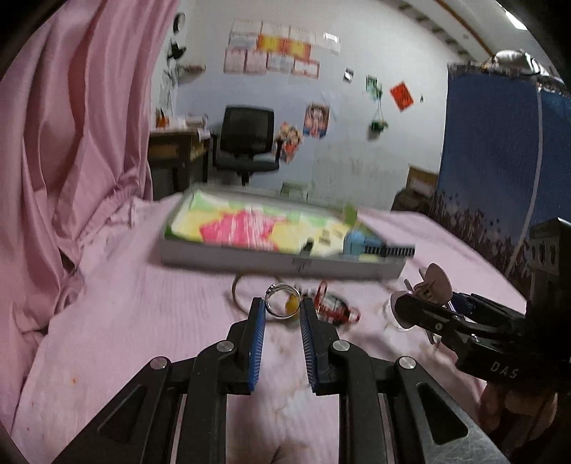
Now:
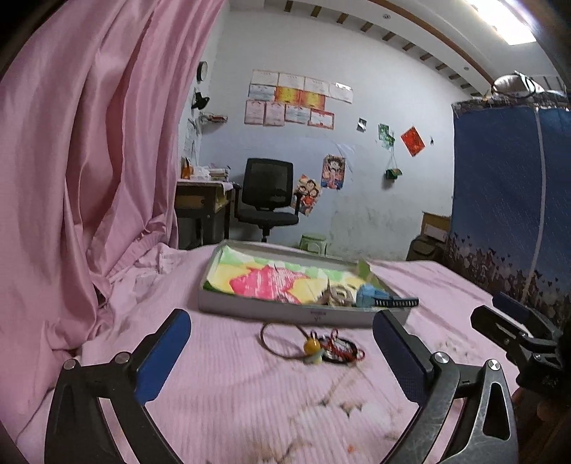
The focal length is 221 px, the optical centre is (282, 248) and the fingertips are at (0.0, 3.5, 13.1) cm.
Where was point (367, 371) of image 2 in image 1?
[363, 336]
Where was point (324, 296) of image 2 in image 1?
[307, 242]
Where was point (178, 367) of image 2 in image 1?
[135, 340]
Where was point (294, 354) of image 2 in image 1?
[274, 316]
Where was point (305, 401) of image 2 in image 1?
[293, 384]
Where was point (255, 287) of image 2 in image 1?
[229, 233]
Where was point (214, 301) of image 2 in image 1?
[179, 251]
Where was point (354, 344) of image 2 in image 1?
[346, 301]
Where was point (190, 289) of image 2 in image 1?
[153, 240]
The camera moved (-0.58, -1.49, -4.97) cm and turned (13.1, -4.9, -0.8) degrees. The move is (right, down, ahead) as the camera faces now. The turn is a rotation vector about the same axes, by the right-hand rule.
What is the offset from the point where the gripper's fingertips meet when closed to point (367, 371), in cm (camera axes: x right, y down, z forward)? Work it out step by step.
Match in image 1: (363, 336)
Lens distortion: too large to triangulate
Depth by eye ≈ 20.6 cm
Right of the camera ≈ 9.6 cm
Down from the camera ≈ 13.7 cm
From the fingertips = (right, down, depth) − fingertips = (9.6, 13.7, 20.6) − (0.0, 3.5, 13.1) = (9.6, 10.2, 7.5) cm
Is that point where the fingertips would close? no
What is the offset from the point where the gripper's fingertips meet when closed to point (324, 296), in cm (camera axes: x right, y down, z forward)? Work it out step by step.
Match in image 1: (307, 242)
Lens distortion: small
Without the rotation = (307, 242) rotated by (-13.1, 4.9, 0.8) degrees = (327, 294)
Disparity in x = 327 − 324 = 3 px, too small to triangulate
Depth by eye ≈ 35.5 cm
Right of the camera ≈ 7.0 cm
Down from the camera ≈ 7.8 cm
From the fingertips = (right, down, depth) − fingertips = (7.0, 7.8, 35.5) − (0.0, 3.5, 13.1) = (7.0, 4.3, 22.4) cm
Is that point where the fingertips would close? no
